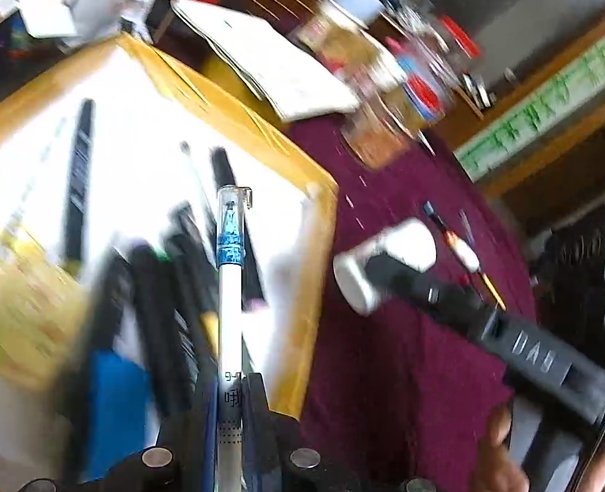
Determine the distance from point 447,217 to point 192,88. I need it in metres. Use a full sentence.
The distance of point 447,217 from point 192,88 is about 0.499 meters.
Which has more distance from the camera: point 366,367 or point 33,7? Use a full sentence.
Seen from the camera, of point 33,7 and point 366,367 the further one is point 33,7.
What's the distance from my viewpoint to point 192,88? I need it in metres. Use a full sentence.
The camera sees point 192,88 at a depth of 0.294 meters.
